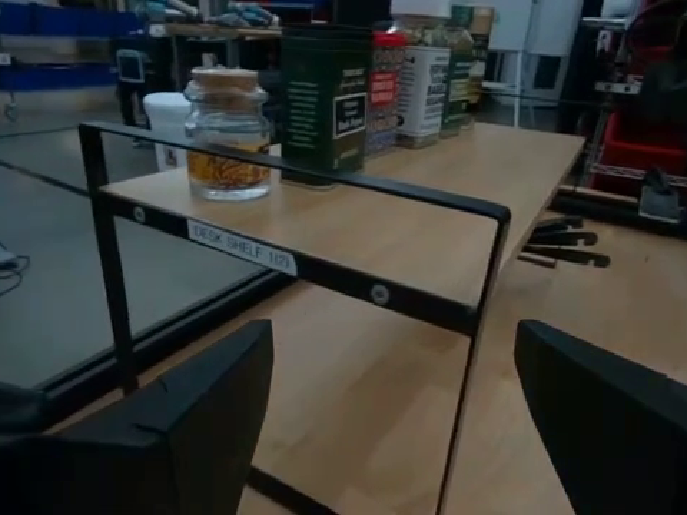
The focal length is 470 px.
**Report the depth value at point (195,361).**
I'd estimate 8.2 centimetres.

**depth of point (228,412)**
About 7.8 centimetres from the camera.

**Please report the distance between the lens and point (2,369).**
Somewhere near 138.2 centimetres.

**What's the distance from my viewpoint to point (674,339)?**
I'd estimate 39.3 centimetres.

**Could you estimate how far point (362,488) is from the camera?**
That's 24.7 centimetres.

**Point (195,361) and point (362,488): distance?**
Estimated: 19.9 centimetres.

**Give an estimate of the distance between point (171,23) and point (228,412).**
Approximately 388.0 centimetres.

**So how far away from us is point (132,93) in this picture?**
Roughly 359.6 centimetres.

